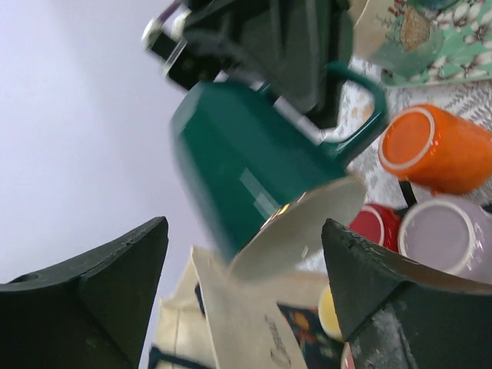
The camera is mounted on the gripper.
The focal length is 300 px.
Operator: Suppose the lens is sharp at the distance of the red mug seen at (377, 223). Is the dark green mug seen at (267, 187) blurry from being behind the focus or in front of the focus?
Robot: in front of the focus
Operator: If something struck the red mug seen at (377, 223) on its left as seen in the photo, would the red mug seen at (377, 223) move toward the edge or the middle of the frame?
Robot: the edge
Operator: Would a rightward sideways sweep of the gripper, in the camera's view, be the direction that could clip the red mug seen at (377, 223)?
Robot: yes
